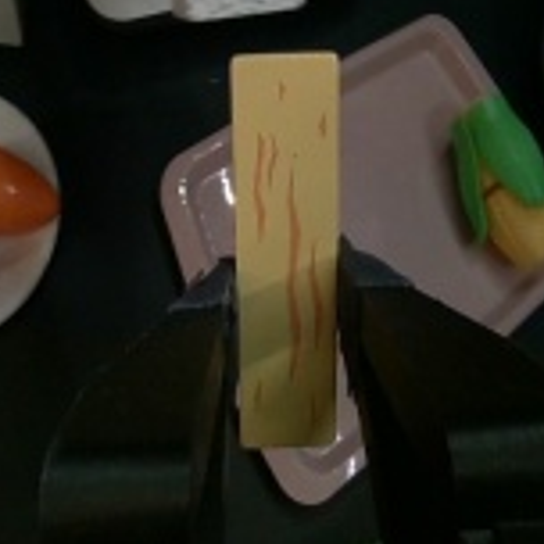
Work out how far the pink tray at pixel (391,155) is from the camera's viewpoint. Give it in cm. Number only.
36.5

As seen in the photo, which lies farther from the camera: the spot at pixel (55,248) or the yellow wooden slab at pixel (284,241)?
spot at pixel (55,248)

Which of the two, the spot at pixel (459,391) or the spot at pixel (309,216), is further from the camera?
spot at pixel (309,216)

How far into the scene is the spot at pixel (69,212), counting from the camera? Give it in cm. Number only.
30.3

How much distance separates the camera from the spot at pixel (16,248)? Give it in cm. Number only.
28.1

Please compute the straight-line distance between the pink tray at pixel (391,155) and the yellow wooden slab at pixel (284,241). Give it in cm. Number only.
25.4

Depth of the spot at pixel (198,5) from the viewer? Give it in cm. Number only.
16.5

